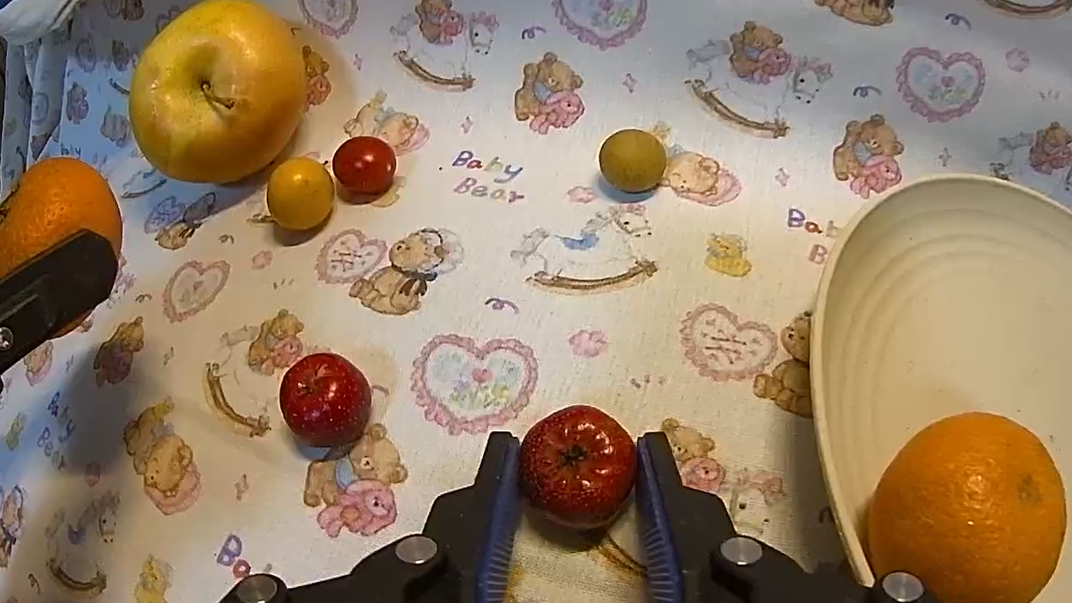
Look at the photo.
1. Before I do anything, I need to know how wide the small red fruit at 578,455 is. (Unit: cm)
Around 2.7 cm across.
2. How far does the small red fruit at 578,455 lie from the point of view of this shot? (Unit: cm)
I'd say 11.6 cm.
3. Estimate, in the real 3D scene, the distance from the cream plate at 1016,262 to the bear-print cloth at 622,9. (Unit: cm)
18.0 cm
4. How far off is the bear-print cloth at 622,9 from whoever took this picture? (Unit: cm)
Depth: 17.9 cm.
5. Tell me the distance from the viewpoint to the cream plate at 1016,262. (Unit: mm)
Somewhere near 154 mm.
